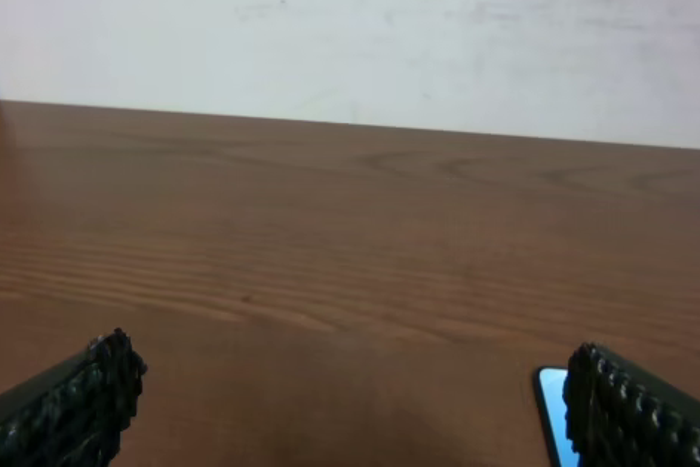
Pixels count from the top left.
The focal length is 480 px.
the phone near (550, 375) from fingertips, gripper axes: 12.0 cm to the right, then 15.0 cm down, then 14.3 cm forward
